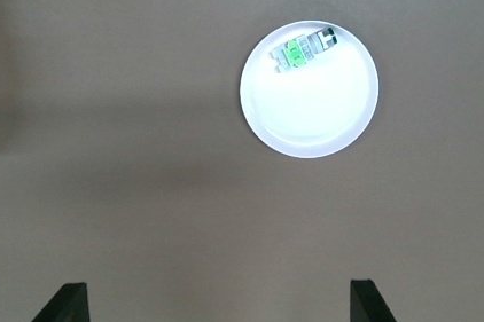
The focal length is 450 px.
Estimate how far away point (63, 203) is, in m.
0.643
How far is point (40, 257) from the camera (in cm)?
66.1
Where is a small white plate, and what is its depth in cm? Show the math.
Position in the image: (309, 111)
Edges: (240, 89), (377, 89)
Size in the image = 377 − 240 = 137 px
Actual size ≈ 18.5 cm
Distance = focal length × actual size / size in the image = 450 × 18.5 / 137 = 60.8 cm
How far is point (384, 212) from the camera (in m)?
0.641
